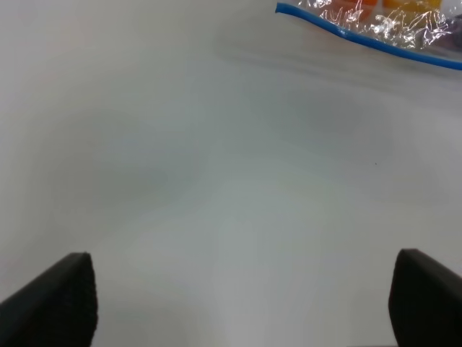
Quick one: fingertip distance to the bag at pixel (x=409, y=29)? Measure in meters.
About 0.447 meters from the bag at pixel (x=409, y=29).

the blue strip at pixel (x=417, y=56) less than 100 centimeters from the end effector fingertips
yes

